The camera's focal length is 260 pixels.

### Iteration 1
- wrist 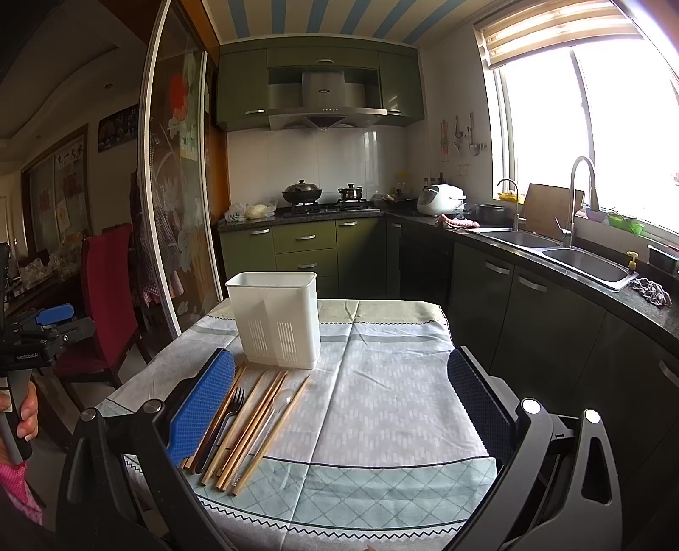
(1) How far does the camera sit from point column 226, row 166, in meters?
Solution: 2.06 m.
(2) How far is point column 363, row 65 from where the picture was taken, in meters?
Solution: 1.64 m.
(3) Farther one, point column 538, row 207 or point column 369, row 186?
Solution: Point column 369, row 186.
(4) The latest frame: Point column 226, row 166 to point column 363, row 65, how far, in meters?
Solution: 1.52 m.
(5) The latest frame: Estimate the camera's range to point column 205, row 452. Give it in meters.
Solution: 0.25 m.

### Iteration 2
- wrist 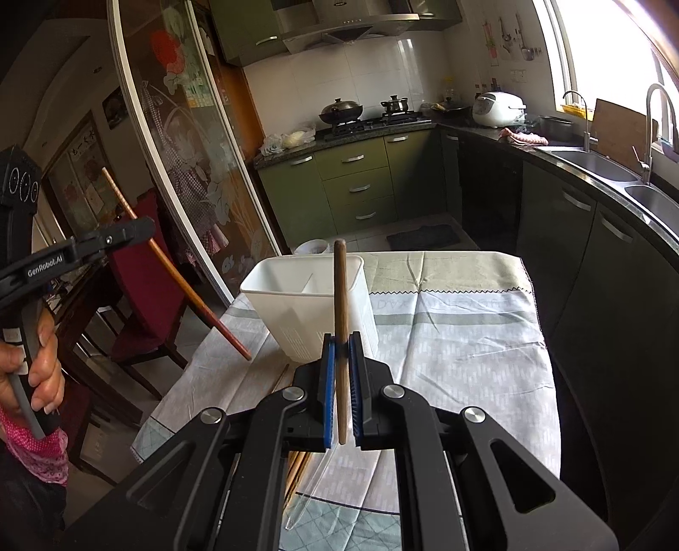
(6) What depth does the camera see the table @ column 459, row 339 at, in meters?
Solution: 0.34 m.
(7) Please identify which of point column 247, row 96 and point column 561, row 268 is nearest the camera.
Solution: Point column 561, row 268.

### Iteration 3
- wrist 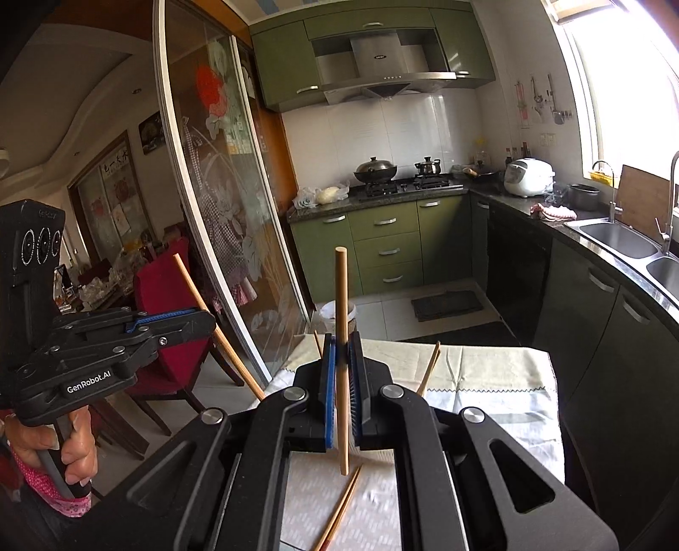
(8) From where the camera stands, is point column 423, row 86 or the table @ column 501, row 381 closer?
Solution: The table @ column 501, row 381.
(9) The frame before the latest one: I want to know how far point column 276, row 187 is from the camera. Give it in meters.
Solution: 1.69 m.
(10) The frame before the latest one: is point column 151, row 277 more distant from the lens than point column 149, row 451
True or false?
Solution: True.
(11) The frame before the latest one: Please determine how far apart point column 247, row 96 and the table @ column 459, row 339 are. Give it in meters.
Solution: 2.24 m.
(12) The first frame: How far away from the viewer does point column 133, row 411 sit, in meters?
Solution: 0.30 m.
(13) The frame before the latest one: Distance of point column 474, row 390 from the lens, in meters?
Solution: 0.28 m.
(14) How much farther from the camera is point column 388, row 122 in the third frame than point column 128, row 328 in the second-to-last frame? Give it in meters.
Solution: 0.77 m.
